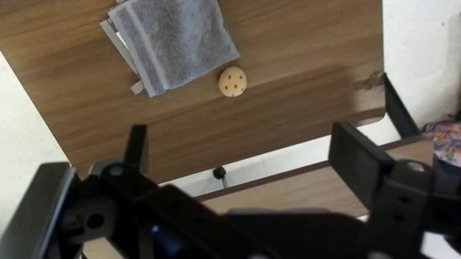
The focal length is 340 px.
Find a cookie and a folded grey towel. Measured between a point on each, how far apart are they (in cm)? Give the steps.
Cookie: at (232, 81), depth ≈ 57.9 cm
Folded grey towel: at (179, 30), depth ≈ 54.7 cm
Offset in the image plane ≈ 12.2 cm
Depth offset = 57.9 − 54.7 = 3.2 cm
Distance = √(offset in the image plane² + depth offset²) = √(12.2² + 3.2²) = 12.6 cm
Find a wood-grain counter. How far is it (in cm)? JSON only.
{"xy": [294, 25], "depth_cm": 56.7}
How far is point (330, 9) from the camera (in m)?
0.56
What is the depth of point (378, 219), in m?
0.08
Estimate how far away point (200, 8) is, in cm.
53.1
